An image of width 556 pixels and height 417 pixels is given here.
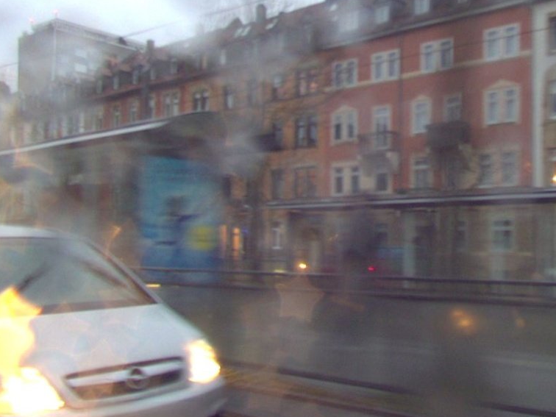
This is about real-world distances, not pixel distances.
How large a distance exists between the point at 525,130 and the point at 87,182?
112 feet

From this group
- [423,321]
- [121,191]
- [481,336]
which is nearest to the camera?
[423,321]

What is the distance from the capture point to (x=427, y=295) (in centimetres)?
532

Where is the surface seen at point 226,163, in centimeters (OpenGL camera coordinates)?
(-60, 52, -895)

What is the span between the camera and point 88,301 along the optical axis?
574 cm

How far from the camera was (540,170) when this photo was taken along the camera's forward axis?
3849 centimetres

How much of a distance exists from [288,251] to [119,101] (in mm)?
49353

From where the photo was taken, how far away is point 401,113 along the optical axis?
148 ft

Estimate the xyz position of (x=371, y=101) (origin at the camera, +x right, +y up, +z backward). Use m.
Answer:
(6.13, 6.70, -46.86)

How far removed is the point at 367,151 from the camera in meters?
46.8

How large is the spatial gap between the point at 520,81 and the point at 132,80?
1492 inches

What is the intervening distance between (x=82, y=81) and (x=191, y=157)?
778 inches

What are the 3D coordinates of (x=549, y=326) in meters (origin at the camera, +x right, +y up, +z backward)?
(5.33, -2.25, -14.00)

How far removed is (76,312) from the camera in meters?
5.28

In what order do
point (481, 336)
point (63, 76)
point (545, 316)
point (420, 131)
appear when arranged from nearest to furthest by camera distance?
point (481, 336) → point (545, 316) → point (63, 76) → point (420, 131)

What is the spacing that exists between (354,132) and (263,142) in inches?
1551

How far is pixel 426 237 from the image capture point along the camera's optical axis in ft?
147

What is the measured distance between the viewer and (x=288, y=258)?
21507 millimetres

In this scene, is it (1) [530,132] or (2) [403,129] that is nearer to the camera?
(1) [530,132]

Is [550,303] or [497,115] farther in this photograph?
[497,115]

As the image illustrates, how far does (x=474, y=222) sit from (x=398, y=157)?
659 centimetres

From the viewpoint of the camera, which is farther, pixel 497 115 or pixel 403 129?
pixel 403 129

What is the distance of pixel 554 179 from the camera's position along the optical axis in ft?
126
